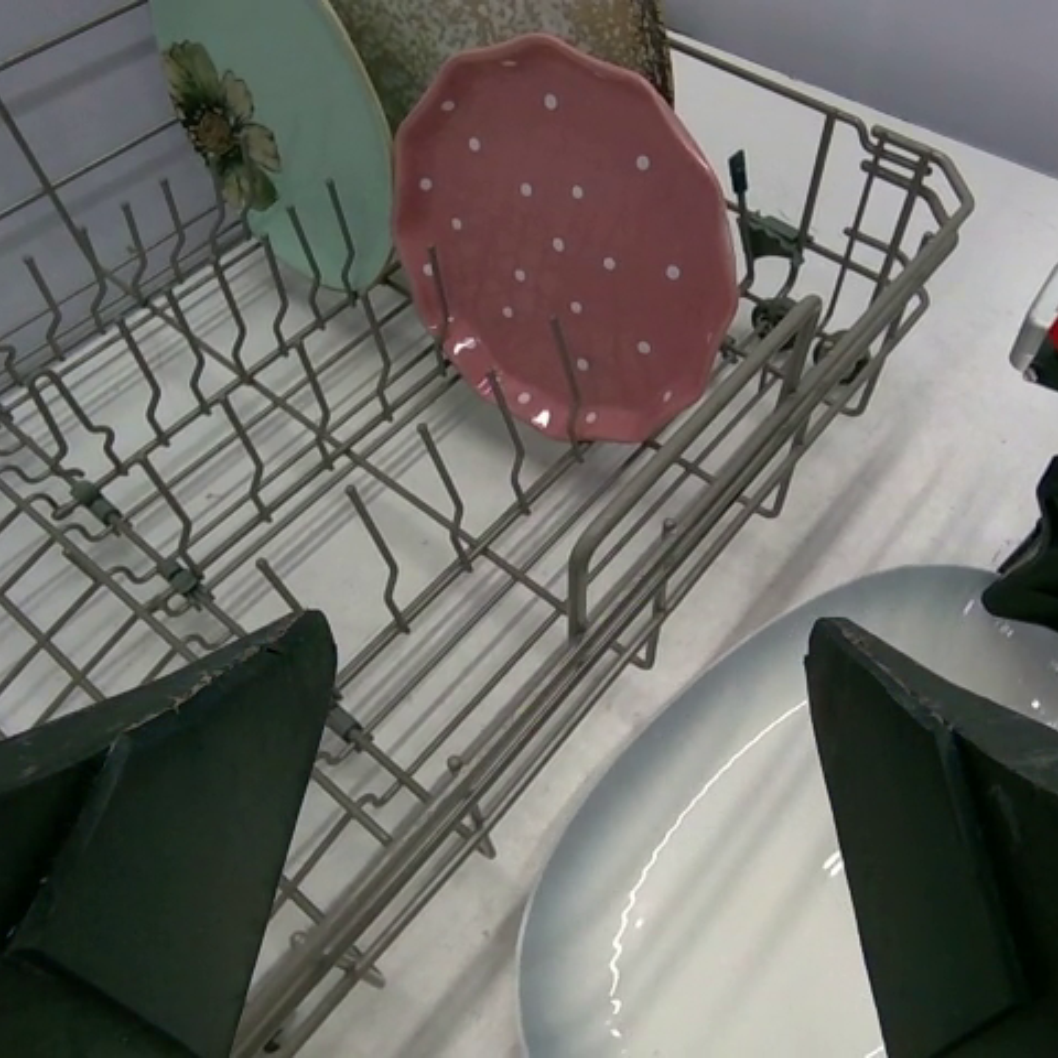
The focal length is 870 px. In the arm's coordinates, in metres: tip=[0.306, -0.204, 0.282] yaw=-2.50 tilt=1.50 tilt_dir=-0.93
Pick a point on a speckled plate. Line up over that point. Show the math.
Speckled plate: pixel (404, 38)
Going straight down, the gripper lands at: (589, 936)
Offset right in the picture: about -0.101 m
Offset up in the picture: about 0.416 m
Picture right, in the arm's axes = (cos(yaw), sin(yaw)) = (cos(-2.50), sin(-2.50)) = (-0.801, -0.598)
Picture up, in the arm's axes = (-sin(yaw), cos(yaw)) = (0.598, -0.801)
Move = offset right * picture right + offset up * picture up = -0.101 * (-0.801, -0.598) + 0.416 * (0.598, -0.801) = (0.330, -0.273) m
Goal = tip + move = (0.306, -0.204) + (0.330, -0.273) = (0.636, -0.477) m
Distance to move = sqrt(0.330^2 + (-0.273)^2) = 0.428 m
Already lined up (within 0.02 m)? 0.428 >= 0.02, so no
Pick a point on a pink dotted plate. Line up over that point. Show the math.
Pink dotted plate: pixel (560, 199)
Going straight down, the gripper lands at: (589, 936)
Offset right in the picture: about -0.014 m
Offset up in the picture: about 0.294 m
Picture right, in the arm's axes = (cos(yaw), sin(yaw)) = (cos(-2.50), sin(-2.50)) = (-0.801, -0.598)
Picture up, in the arm's axes = (-sin(yaw), cos(yaw)) = (0.598, -0.801)
Move = offset right * picture right + offset up * picture up = -0.014 * (-0.801, -0.598) + 0.294 * (0.598, -0.801) = (0.187, -0.227) m
Goal = tip + move = (0.306, -0.204) + (0.187, -0.227) = (0.493, -0.431) m
Distance to move = sqrt(0.187^2 + (-0.227)^2) = 0.294 m
Already lined up (within 0.02 m)? 0.294 >= 0.02, so no
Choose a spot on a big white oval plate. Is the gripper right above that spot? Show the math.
Big white oval plate: pixel (688, 931)
Going straight down, the gripper lands at: (589, 936)
Offset right in the picture: about 0.042 m
Offset up in the picture: about 0.002 m
Picture right, in the arm's axes = (cos(yaw), sin(yaw)) = (cos(-2.50), sin(-2.50)) = (-0.801, -0.598)
Picture up, in the arm's axes = (-sin(yaw), cos(yaw)) = (0.598, -0.801)
Move = offset right * picture right + offset up * picture up = 0.042 * (-0.801, -0.598) + 0.002 * (0.598, -0.801) = (-0.032, -0.027) m
Goal = tip + move = (0.306, -0.204) + (-0.032, -0.027) = (0.274, -0.231) m
Distance to move = sqrt((-0.032)^2 + (-0.027)^2) = 0.042 m
Lined up (within 0.02 m)? 0.042 >= 0.02, so no
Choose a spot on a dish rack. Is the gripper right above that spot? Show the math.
Dish rack: pixel (208, 441)
Going straight down, the gripper lands at: (589, 936)
Offset right in the picture: about -0.221 m
Offset up in the picture: about 0.257 m
Picture right, in the arm's axes = (cos(yaw), sin(yaw)) = (cos(-2.50), sin(-2.50)) = (-0.801, -0.598)
Picture up, in the arm's axes = (-sin(yaw), cos(yaw)) = (0.598, -0.801)
Move = offset right * picture right + offset up * picture up = -0.221 * (-0.801, -0.598) + 0.257 * (0.598, -0.801) = (0.331, -0.074) m
Goal = tip + move = (0.306, -0.204) + (0.331, -0.074) = (0.637, -0.278) m
Distance to move = sqrt(0.331^2 + (-0.074)^2) = 0.339 m
Lined up (within 0.02 m)? 0.339 >= 0.02, so no
